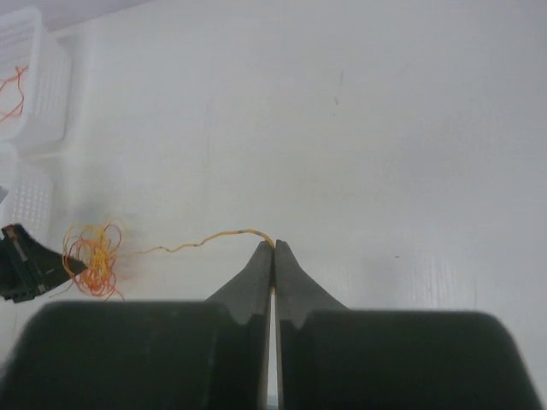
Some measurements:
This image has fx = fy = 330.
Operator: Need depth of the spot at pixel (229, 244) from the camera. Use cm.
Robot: Around 51.0 centimetres.
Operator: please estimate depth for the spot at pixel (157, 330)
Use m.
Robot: Around 0.031 metres.
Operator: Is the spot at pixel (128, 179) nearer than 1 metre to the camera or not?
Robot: Yes.
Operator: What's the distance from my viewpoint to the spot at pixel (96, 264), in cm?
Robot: Around 53.0 centimetres.
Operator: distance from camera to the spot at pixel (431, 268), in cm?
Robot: Around 42.7 centimetres.
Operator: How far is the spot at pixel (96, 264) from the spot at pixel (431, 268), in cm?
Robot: Around 50.2 centimetres.
